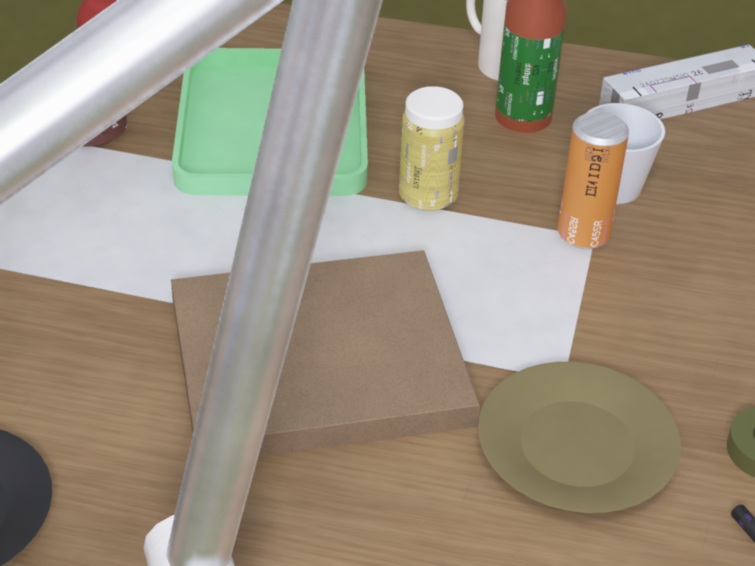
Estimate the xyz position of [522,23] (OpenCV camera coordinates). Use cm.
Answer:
(15.0, -26.7, 145.5)

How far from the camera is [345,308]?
4.208 ft

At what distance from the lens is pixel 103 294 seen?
132.9cm

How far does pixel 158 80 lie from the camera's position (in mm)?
615

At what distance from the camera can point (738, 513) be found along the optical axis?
1.140 meters

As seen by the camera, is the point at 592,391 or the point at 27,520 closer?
the point at 27,520

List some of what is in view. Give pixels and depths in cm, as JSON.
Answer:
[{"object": "jar", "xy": [431, 148], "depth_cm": 137.6}, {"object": "can", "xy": [592, 179], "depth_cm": 133.6}]

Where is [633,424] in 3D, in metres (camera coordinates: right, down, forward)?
(0.221, 0.122, 1.215)

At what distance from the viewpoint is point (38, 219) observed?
55.39 inches

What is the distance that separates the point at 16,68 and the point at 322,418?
2.095 meters

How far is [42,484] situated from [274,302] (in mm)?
462

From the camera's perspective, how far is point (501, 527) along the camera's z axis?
1137 mm

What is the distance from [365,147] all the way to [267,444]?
414 millimetres

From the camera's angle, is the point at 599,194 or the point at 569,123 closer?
the point at 599,194

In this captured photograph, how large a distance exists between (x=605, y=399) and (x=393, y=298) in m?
0.213

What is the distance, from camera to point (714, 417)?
1234mm

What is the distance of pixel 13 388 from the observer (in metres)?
1.235

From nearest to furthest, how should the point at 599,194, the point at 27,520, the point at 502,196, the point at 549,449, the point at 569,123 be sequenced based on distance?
the point at 27,520 → the point at 549,449 → the point at 599,194 → the point at 502,196 → the point at 569,123
